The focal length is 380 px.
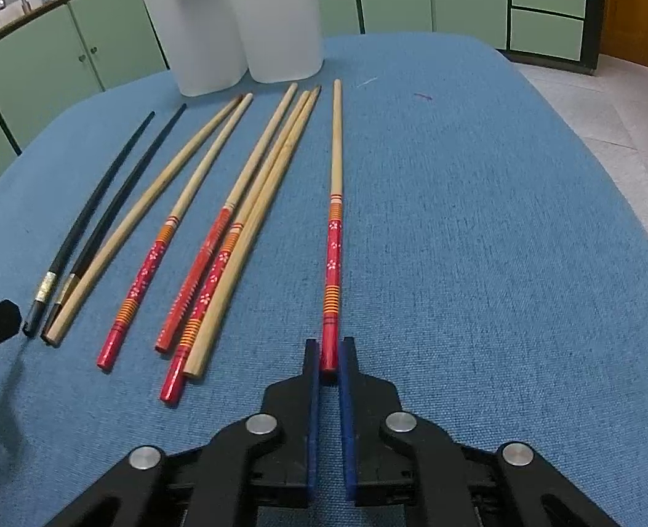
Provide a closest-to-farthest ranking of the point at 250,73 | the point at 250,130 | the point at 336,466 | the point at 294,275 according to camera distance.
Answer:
1. the point at 336,466
2. the point at 294,275
3. the point at 250,130
4. the point at 250,73

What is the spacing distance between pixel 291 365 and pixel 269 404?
42 millimetres

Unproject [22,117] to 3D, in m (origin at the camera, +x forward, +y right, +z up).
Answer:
(1.025, -1.164, 0.550)

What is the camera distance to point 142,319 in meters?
0.152

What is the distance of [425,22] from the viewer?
1510mm

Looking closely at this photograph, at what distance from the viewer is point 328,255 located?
0.515 ft

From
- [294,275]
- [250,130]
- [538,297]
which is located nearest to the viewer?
[538,297]

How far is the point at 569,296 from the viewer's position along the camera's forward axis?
12.5 centimetres

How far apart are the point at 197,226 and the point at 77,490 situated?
0.458 feet

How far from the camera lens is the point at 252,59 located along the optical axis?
0.294 meters

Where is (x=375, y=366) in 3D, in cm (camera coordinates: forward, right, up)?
(12.4, 1.7, -3.5)

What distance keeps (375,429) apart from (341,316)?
0.065 m

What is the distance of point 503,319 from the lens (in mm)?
125

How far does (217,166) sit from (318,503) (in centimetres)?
19.4

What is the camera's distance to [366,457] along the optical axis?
6.8 cm

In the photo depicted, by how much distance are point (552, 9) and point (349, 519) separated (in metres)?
1.944

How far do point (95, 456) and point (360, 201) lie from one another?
163mm

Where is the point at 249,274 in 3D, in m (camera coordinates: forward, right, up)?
(0.160, -0.032, -0.005)

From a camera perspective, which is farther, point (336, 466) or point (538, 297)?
point (538, 297)

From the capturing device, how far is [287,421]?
80 millimetres

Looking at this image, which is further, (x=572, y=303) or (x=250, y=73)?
(x=250, y=73)

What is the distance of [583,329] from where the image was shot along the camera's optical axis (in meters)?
0.115

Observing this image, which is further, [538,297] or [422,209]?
[422,209]
